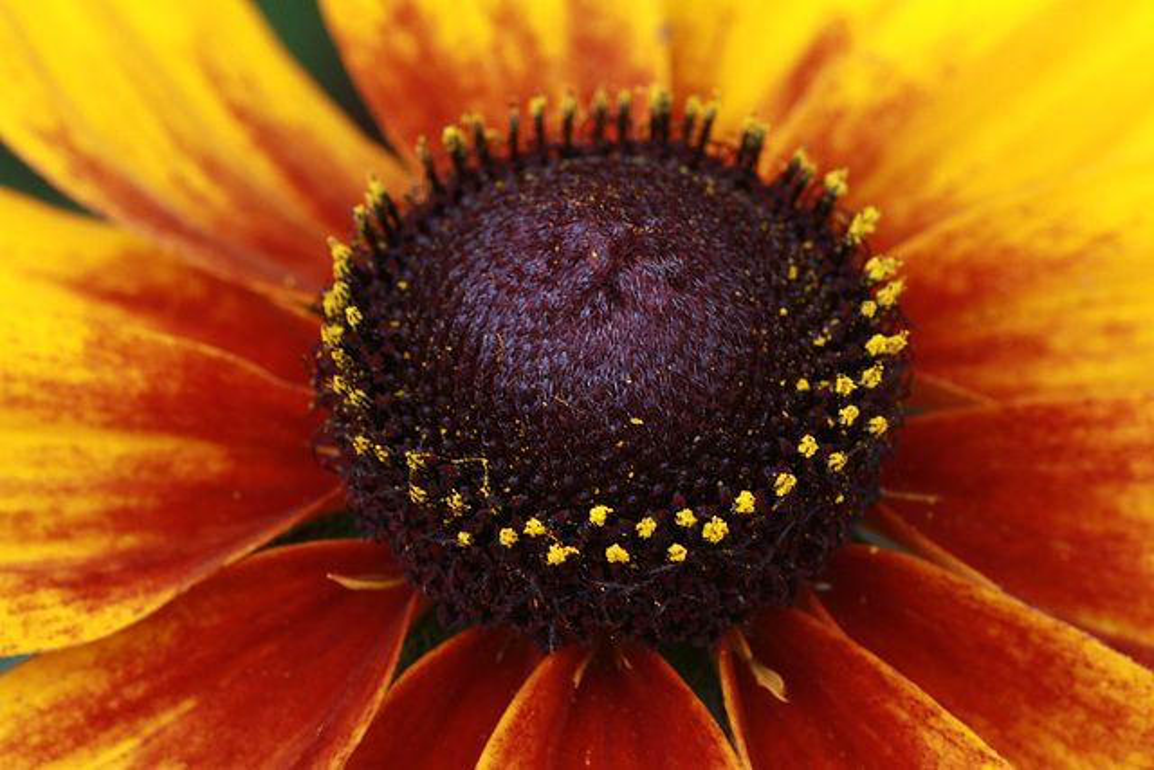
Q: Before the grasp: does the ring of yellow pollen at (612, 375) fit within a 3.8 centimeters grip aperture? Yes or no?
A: yes
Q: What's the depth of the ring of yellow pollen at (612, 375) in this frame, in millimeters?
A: ~61 millimeters
